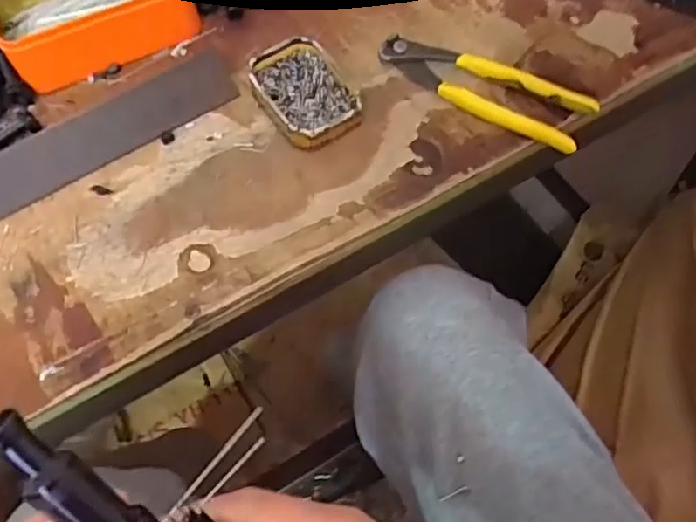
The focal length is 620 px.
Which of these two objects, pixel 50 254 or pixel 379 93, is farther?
pixel 379 93

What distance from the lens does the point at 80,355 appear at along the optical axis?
386 mm

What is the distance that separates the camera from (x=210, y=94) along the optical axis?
0.47m

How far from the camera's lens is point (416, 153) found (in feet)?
1.44

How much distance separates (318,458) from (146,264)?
23.06 inches

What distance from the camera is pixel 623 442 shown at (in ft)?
2.54

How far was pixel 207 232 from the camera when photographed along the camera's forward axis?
16.65 inches

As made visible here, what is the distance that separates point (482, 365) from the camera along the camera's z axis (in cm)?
40.6

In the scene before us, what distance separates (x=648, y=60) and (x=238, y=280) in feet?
1.13

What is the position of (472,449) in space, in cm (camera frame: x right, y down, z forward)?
(8.3, 12.5, 40.6)

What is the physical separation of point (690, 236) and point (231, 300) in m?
0.51

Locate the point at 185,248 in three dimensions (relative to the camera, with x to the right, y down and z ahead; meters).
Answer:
(-0.108, -0.008, 0.418)

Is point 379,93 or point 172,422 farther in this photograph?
point 172,422

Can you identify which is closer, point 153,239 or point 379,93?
point 153,239

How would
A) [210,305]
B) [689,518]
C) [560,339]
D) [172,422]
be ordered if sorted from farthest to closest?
[172,422] > [560,339] > [689,518] > [210,305]

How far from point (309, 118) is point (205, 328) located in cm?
16.9

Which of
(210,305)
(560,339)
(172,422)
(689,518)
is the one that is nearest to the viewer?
(210,305)

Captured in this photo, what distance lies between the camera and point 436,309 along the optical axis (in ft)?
1.40

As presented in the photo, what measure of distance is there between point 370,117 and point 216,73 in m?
0.13

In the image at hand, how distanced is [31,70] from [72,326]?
0.702 feet

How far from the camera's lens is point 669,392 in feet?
2.30

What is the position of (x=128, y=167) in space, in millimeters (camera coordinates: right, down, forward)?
(-156, -67, 451)

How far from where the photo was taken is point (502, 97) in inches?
17.99
